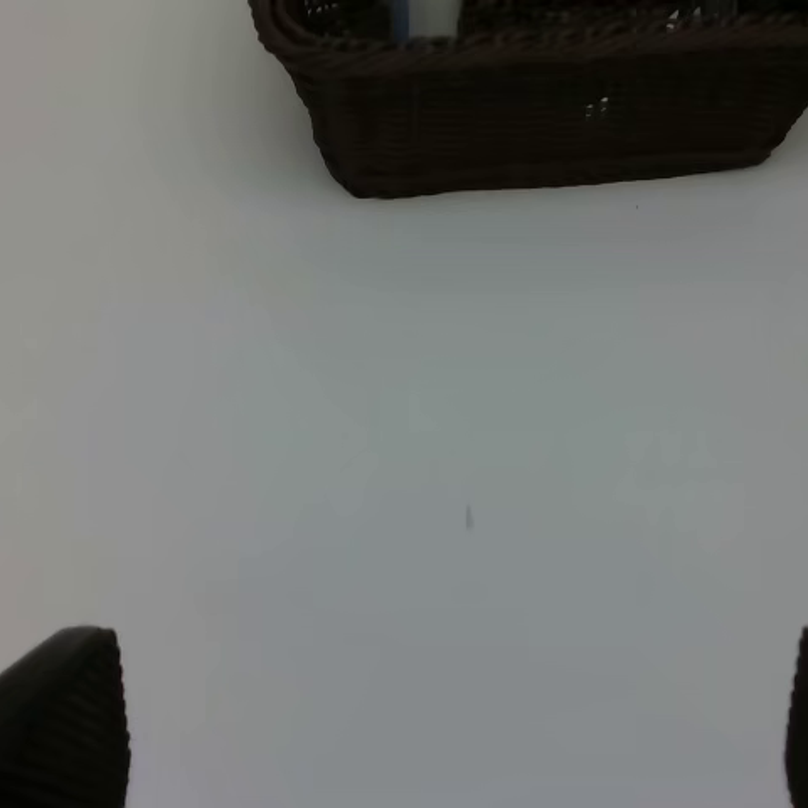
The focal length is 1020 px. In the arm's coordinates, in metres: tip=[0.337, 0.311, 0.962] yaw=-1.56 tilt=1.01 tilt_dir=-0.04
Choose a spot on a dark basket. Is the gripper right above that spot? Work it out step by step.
Dark basket: pixel (556, 116)
Where the gripper would land: below the picture
Error right in the picture ≈ 0.079 m
Error up in the picture ≈ 0.353 m
Picture right, in the arm's axes = (cos(yaw), sin(yaw)) = (cos(-1.56), sin(-1.56)) = (0.011, -1.000)
Picture up, in the arm's axes = (-sin(yaw), cos(yaw)) = (1.000, 0.011)
Move = error right * picture right + error up * picture up = 0.079 * (0.011, -1.000) + 0.353 * (1.000, 0.011) = (0.354, -0.075) m
Target = tip + move = (0.337, 0.311) + (0.354, -0.075) = (0.691, 0.236) m
Length of the move = sqrt(0.354^2 + (-0.075)^2) = 0.362 m
Lined up (within 0.02 m)? 0.362 >= 0.02, so no
